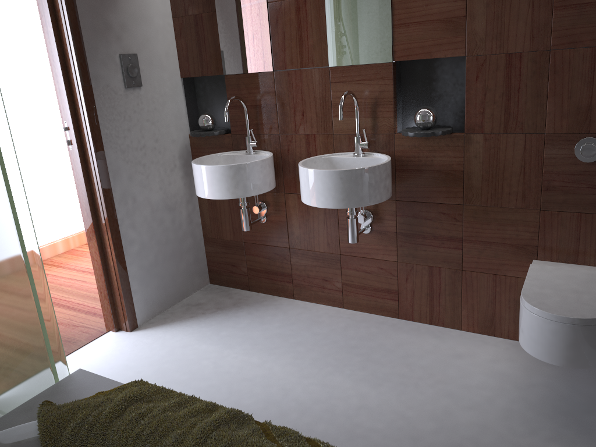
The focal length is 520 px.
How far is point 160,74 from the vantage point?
2.79 m

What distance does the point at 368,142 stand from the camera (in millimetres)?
2408

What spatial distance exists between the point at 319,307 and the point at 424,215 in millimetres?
822

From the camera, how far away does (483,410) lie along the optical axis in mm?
1943

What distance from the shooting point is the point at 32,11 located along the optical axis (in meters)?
3.77

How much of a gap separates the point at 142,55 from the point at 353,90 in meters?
1.12

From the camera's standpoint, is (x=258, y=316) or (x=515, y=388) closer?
(x=515, y=388)

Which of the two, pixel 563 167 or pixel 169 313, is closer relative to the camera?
pixel 563 167

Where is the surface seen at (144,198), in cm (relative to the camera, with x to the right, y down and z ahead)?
(-83, -13, 277)

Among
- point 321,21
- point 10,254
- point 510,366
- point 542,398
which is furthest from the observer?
point 321,21

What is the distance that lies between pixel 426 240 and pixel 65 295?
2290mm

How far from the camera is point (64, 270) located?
3.73 meters

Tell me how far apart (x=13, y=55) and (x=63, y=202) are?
1.13 metres

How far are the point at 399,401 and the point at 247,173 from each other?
1.22 meters

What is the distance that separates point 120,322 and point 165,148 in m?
0.98

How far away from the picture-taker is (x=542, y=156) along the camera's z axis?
209cm

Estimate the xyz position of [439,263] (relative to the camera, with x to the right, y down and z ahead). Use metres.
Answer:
(0.68, 0.19, 2.46)

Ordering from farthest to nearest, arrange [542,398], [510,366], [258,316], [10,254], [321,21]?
[258,316] → [321,21] → [510,366] → [542,398] → [10,254]

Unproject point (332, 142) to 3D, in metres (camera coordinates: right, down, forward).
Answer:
(0.17, -0.40, 2.56)

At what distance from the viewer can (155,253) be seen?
2.87 metres

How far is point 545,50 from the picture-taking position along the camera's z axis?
6.49 ft

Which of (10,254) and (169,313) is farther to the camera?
(169,313)

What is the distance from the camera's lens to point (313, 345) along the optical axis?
249cm
